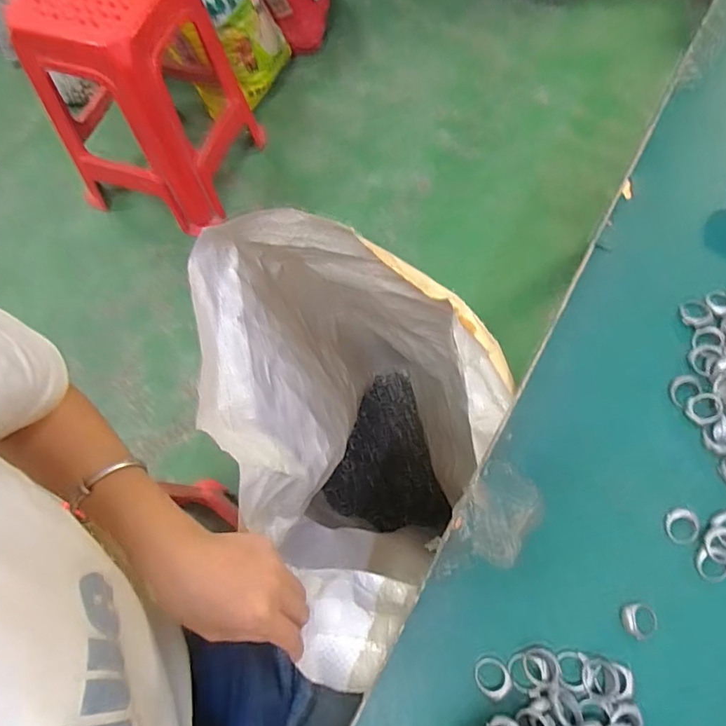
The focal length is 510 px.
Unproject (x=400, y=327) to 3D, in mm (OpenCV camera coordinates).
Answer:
(50, -47, 686)

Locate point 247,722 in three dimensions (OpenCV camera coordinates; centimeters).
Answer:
(-9.7, 30.3, 41.3)

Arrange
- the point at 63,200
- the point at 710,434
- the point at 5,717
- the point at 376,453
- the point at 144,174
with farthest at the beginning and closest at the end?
the point at 63,200 → the point at 144,174 → the point at 376,453 → the point at 710,434 → the point at 5,717

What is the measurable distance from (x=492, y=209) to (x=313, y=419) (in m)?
1.060

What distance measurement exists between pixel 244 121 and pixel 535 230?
0.807 meters

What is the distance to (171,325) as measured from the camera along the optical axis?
1269 millimetres

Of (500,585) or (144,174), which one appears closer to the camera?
(500,585)

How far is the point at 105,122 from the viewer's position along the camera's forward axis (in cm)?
154.8

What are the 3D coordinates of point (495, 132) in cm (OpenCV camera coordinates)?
(37.5, -65.2, 147.0)

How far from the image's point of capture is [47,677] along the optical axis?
0.707 ft

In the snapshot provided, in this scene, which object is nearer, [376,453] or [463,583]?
[463,583]

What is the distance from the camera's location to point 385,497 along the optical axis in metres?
0.988

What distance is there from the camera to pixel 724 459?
1.222 ft

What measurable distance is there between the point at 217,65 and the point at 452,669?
134.2 cm

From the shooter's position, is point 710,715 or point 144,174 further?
point 144,174

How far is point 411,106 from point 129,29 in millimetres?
770

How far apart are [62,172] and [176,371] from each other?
770mm

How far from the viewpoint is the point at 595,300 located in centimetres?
43.0

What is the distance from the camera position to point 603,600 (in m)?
0.339

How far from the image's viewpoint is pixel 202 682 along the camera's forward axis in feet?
1.365

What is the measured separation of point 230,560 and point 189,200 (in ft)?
3.761

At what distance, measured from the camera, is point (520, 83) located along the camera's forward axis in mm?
1567

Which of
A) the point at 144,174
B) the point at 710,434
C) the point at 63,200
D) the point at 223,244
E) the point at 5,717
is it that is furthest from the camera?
the point at 63,200
